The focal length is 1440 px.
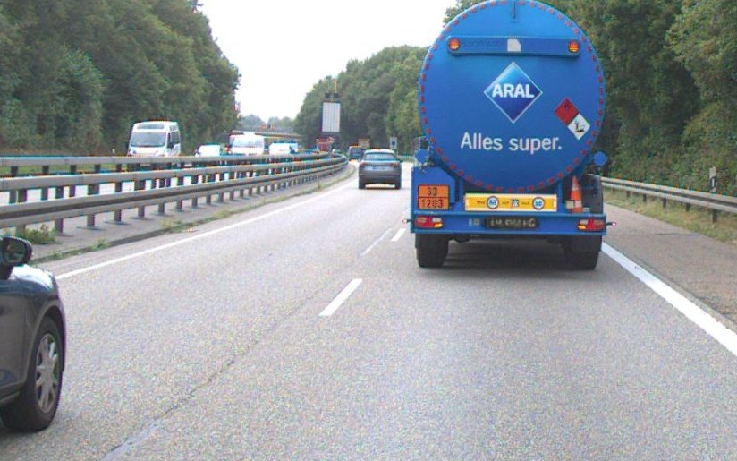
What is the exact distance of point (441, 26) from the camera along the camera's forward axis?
1960 cm

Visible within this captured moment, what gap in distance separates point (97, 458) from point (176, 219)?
2285 centimetres

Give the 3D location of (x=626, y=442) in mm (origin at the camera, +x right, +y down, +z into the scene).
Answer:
(1389, 1095, 7758)

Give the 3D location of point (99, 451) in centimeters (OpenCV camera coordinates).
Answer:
(-136, 107, 768)

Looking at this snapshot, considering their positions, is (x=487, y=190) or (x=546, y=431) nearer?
(x=546, y=431)

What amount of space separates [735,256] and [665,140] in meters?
36.9

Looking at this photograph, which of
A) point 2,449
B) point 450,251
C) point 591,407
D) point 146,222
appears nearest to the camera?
point 2,449

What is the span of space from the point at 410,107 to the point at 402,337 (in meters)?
6.06

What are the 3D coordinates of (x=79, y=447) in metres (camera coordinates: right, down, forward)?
(-1.47, 1.05, 7.72)

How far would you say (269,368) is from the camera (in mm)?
10432

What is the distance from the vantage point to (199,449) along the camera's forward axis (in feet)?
25.2

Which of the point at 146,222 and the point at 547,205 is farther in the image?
the point at 146,222

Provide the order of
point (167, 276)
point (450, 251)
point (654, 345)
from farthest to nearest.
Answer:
point (450, 251) > point (167, 276) > point (654, 345)

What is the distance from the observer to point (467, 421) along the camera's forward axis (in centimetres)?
835

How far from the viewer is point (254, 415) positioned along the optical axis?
8511 millimetres

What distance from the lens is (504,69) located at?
17.3 meters

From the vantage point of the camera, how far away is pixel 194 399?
29.8 feet

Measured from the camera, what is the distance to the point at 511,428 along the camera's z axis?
8.24m

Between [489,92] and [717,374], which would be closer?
[717,374]

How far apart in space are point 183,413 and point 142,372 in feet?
5.53

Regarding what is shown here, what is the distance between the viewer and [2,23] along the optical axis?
78.9 meters

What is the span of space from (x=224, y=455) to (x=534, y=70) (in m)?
10.5

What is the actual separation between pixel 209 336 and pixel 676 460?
5701 millimetres
